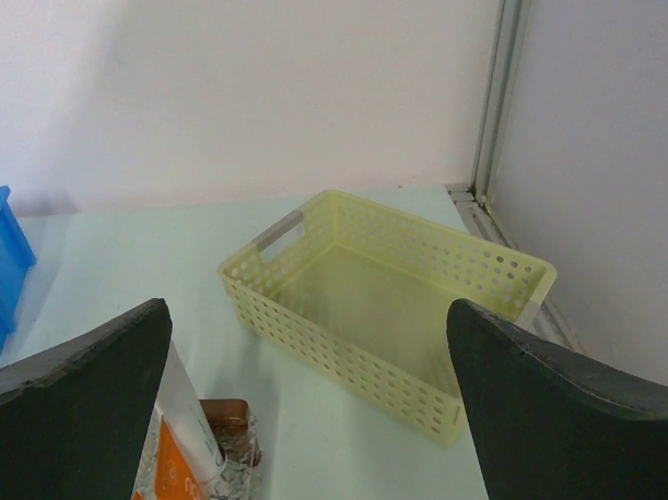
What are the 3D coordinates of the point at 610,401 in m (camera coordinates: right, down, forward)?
(0.042, 0.023, 0.073)

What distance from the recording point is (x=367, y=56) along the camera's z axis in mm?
673

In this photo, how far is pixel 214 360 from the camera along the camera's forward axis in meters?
0.492

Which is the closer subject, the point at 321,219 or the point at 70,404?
the point at 70,404

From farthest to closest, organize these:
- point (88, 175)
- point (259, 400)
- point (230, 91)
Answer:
point (88, 175) > point (230, 91) > point (259, 400)

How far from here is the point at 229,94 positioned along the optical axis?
687mm

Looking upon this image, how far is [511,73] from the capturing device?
0.674 m

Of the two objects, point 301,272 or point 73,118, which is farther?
point 73,118

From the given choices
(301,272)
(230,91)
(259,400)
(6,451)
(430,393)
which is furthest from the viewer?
(230,91)

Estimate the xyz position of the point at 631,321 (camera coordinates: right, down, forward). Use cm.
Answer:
(29.5, 7.1, 48.0)

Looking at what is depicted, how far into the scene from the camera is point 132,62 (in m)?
0.647

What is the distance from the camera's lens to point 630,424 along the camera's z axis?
67 millimetres

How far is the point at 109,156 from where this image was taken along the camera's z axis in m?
0.727

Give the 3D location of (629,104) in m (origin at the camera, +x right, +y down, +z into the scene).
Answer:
(0.279, -0.138, 0.459)

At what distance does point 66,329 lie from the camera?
0.535 metres

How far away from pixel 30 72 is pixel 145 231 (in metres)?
0.275

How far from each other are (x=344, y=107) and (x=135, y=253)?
376 millimetres

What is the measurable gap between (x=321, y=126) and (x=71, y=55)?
36.8cm

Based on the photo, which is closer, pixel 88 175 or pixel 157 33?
pixel 157 33

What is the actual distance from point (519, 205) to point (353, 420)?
0.422 meters

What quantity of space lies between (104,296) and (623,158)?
1.971 ft

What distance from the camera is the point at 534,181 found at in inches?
25.42

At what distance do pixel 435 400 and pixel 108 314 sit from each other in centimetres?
39.6
